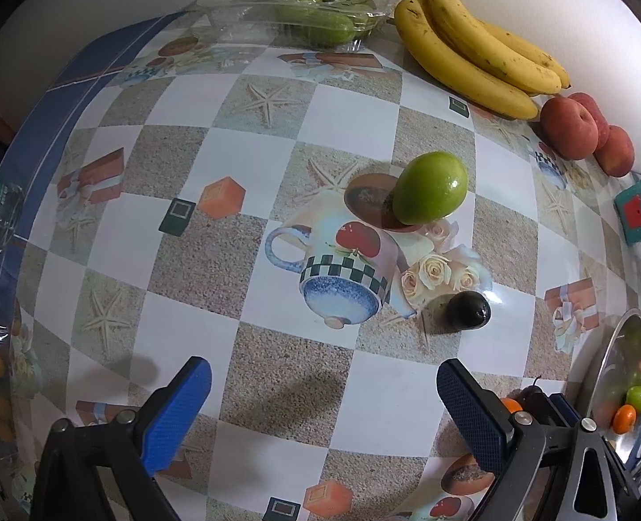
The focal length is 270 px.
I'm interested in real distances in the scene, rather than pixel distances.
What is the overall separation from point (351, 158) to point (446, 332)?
129 mm

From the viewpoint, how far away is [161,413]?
0.06m

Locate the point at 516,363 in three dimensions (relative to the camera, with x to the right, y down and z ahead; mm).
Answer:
(141, 71, 148)

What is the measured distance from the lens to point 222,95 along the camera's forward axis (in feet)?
0.60

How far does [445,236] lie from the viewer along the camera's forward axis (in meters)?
0.17

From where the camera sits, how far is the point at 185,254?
155mm

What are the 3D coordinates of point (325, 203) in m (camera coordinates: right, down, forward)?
(0.003, -0.036, 0.167)

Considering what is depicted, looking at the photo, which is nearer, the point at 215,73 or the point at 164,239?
the point at 164,239

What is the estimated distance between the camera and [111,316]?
0.14 m

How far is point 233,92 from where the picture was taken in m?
0.18

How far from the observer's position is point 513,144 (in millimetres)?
190

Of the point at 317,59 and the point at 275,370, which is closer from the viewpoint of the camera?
the point at 275,370

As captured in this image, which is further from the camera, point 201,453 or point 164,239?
point 164,239

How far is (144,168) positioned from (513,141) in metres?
0.32

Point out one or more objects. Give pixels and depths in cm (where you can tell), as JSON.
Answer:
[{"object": "green mango", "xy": [430, 189], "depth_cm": 13.8}, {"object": "clear plastic tray", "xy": [300, 12]}, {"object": "dark plum", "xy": [470, 311], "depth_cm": 13.4}, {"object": "steel bowl", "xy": [605, 366]}, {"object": "table", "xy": [362, 109], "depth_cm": 18.5}]

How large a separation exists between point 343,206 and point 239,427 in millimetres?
148

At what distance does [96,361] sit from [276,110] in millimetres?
225

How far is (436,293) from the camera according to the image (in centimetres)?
15.6
